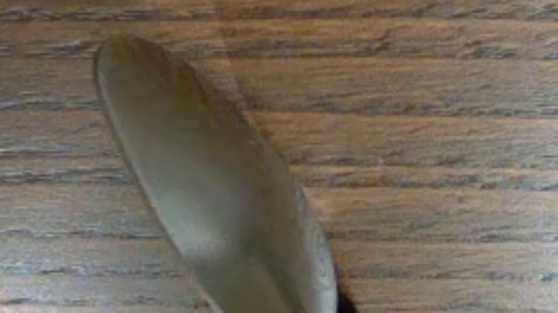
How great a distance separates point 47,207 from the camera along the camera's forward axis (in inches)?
3.59

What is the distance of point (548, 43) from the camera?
76 millimetres

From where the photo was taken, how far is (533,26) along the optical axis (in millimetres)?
75

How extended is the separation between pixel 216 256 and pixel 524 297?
43mm

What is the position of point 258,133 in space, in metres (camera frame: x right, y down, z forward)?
(-0.002, -0.003, 0.084)

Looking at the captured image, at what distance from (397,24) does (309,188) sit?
0.024 meters

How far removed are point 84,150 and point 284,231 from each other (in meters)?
0.026

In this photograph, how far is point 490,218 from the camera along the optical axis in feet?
0.288

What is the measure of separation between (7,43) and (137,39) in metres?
0.015

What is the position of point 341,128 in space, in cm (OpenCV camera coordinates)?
(0.8, -0.3, 8.3)

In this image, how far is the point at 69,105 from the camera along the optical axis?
8.4 centimetres

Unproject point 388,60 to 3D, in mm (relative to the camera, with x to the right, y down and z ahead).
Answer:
(13, -11, 78)

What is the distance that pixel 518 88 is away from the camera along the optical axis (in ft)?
0.258

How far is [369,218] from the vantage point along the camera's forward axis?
0.089 meters

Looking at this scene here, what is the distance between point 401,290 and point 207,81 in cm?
3.9

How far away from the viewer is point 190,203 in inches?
3.26

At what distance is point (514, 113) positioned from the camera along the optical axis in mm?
80
